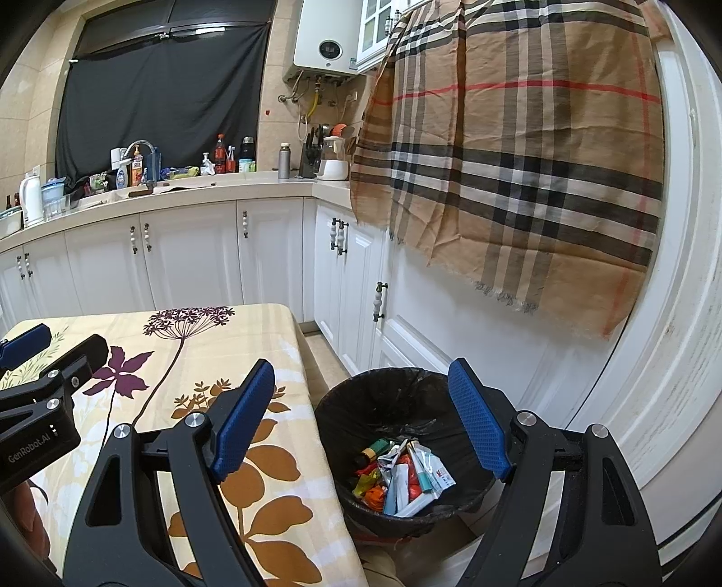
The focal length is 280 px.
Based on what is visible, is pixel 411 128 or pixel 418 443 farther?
pixel 411 128

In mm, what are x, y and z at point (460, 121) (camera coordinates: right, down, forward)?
(152, -263, 356)

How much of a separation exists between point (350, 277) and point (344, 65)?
118.0 centimetres

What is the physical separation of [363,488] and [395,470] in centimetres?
5.5

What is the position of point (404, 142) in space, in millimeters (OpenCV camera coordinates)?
(85, -299, 503)

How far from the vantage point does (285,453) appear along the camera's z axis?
219 mm

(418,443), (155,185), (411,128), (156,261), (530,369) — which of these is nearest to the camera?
(530,369)

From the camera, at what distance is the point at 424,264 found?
0.59 meters

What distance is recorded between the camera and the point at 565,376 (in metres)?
0.32

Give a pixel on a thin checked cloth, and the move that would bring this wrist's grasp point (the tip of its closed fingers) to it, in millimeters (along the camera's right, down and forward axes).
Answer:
(519,157), offset (203, -210, 161)

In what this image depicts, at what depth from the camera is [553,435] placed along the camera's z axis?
2.37 inches

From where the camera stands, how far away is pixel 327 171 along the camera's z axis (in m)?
1.27

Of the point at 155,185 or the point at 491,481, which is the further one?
the point at 155,185

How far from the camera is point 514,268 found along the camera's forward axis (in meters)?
0.34

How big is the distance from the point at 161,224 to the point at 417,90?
103.5 centimetres

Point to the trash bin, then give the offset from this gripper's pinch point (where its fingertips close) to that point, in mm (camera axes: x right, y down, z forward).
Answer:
(361,406), offset (-3, 157, 309)

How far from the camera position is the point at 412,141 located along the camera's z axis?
47.9 centimetres

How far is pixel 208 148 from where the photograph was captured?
130.8cm

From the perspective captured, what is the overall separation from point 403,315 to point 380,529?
0.51m
